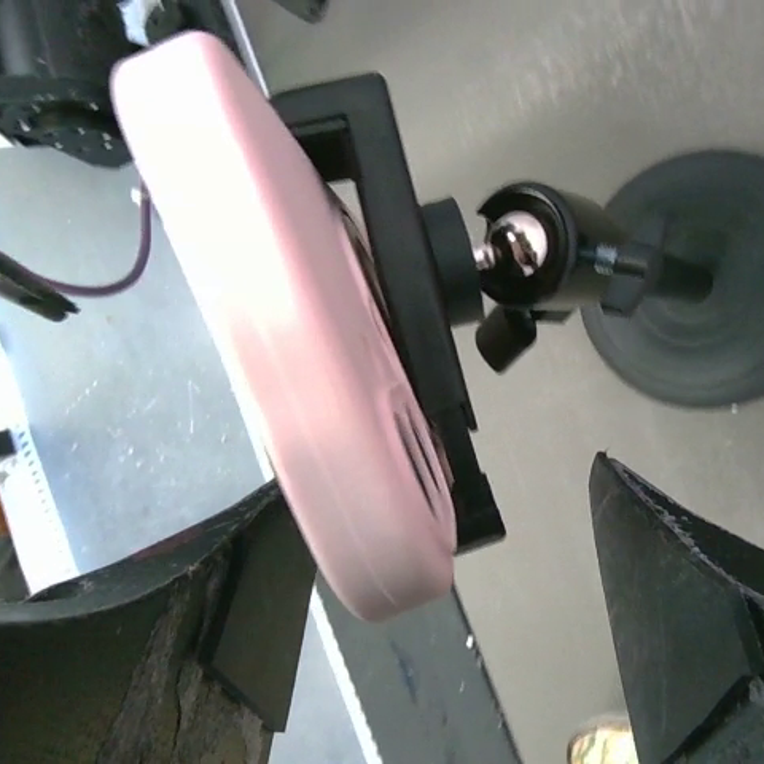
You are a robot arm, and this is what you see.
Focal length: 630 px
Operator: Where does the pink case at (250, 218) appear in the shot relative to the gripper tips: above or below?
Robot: above
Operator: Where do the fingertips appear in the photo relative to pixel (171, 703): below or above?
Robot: above
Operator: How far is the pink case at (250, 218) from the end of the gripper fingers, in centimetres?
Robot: roughly 9.4 cm
